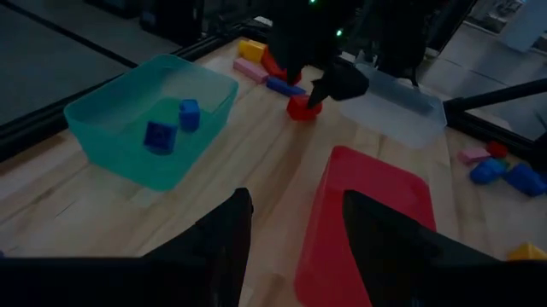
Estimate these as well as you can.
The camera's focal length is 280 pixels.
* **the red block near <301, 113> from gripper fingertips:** 38.2 centimetres
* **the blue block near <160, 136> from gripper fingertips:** 27.7 centimetres
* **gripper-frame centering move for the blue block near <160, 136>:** left by 15.2 centimetres, then down by 3.8 centimetres
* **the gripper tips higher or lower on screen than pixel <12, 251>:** higher
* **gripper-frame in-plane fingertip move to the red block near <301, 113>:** right by 3.3 centimetres, then down by 3.9 centimetres
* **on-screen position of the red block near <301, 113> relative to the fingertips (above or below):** above
